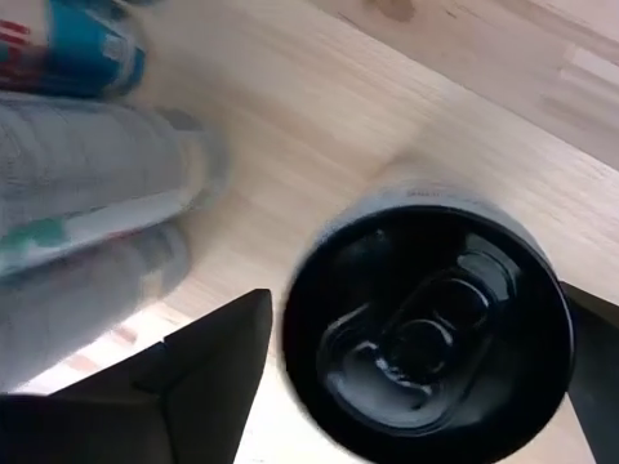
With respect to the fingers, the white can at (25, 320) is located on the left.
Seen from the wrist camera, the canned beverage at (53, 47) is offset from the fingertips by 5.4 inches left.
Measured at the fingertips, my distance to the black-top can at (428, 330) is 1.0 inches.
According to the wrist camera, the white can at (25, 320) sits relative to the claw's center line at 0.9 inches down.
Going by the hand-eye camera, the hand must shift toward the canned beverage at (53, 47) up.
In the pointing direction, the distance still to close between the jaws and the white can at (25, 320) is 1.1 inches.
